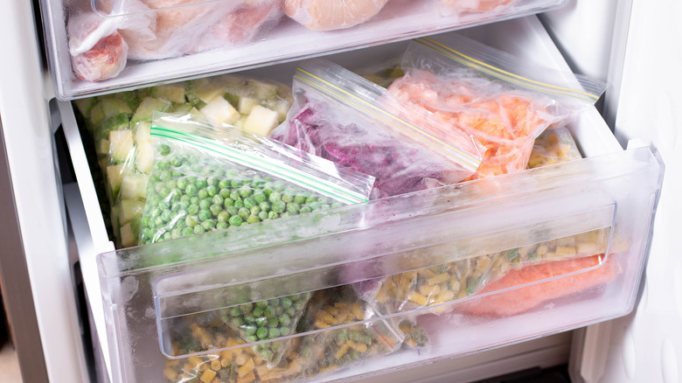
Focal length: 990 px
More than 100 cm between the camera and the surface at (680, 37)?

no

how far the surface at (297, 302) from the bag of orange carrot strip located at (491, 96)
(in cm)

~23.8 cm

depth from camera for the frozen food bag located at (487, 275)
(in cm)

~74.8 cm

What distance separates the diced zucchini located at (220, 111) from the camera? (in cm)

~79.7 cm

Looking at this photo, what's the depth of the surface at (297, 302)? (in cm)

~71.9 cm

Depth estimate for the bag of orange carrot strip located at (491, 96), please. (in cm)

~81.0 cm

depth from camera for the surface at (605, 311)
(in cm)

~79.6 cm

